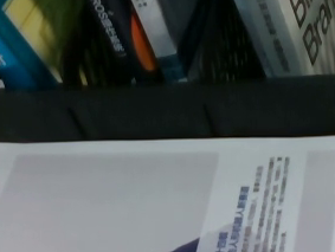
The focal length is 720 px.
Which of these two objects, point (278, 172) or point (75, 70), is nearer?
point (278, 172)

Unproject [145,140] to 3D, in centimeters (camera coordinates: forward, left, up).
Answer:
(42.6, 1.3, -0.8)

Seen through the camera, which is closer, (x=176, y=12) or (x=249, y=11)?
(x=249, y=11)

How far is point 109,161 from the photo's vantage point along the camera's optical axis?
1.396 ft

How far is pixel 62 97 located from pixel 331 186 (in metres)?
0.158

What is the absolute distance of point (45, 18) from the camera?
0.455 meters

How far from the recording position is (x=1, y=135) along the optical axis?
45.6 centimetres

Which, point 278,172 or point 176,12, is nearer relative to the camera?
point 278,172

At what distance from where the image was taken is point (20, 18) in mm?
436

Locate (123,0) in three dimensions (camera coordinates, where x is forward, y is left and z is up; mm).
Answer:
(424, 24, 71)

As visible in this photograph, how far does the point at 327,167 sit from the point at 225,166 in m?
0.057

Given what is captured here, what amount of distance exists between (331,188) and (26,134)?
0.190 meters

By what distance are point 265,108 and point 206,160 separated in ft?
0.154

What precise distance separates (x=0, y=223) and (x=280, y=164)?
162 millimetres

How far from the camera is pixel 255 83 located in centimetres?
37.2

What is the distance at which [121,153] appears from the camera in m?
0.427

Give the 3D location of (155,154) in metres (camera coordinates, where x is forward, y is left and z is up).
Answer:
(0.418, 0.007, -0.016)

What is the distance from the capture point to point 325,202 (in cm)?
36.3

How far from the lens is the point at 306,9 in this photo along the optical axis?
0.414 m

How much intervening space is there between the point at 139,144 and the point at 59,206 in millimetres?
57

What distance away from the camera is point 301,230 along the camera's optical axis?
1.171 ft
